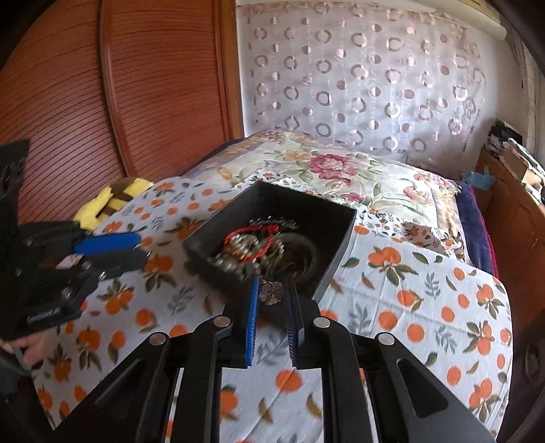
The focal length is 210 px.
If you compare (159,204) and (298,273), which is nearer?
(298,273)

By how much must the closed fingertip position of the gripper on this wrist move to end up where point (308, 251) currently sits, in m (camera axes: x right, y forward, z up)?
(0.035, 0.071, 0.016)

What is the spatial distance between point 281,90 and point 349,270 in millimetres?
2065

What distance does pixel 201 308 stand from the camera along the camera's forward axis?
0.626 feet

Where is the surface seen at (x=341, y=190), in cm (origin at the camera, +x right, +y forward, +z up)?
(29.4, 83.7, 16.6)

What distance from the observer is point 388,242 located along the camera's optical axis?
9.41 inches

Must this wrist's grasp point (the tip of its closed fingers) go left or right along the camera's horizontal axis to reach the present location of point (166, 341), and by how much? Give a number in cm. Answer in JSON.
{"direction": "left", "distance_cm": 4.0}

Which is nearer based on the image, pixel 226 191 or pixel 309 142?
pixel 226 191

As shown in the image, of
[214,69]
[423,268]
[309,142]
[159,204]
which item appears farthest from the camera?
[309,142]

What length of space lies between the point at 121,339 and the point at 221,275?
141 millimetres

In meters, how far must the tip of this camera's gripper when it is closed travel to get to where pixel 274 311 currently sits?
0.039

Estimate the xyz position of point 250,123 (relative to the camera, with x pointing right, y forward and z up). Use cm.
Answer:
(-22.5, 209.8, 116.7)

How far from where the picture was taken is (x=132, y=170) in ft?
2.416

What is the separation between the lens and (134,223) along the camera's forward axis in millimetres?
302

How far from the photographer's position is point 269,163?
3.346ft

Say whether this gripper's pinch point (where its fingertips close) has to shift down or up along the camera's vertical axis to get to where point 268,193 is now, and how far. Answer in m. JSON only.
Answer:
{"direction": "up", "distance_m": 0.081}

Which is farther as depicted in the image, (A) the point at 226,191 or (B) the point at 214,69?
(B) the point at 214,69

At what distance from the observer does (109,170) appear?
0.659 metres

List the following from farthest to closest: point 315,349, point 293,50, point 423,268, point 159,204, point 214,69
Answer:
point 293,50
point 214,69
point 159,204
point 423,268
point 315,349

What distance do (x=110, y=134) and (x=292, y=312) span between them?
94.5 cm

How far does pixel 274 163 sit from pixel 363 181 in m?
0.443

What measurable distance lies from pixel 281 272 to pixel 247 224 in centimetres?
9.0

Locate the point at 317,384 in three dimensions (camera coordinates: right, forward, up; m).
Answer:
(0.037, 0.132, -0.124)

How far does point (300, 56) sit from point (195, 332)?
2.129m

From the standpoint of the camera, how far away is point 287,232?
0.780 ft

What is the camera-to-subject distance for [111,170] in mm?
668

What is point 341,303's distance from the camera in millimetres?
188
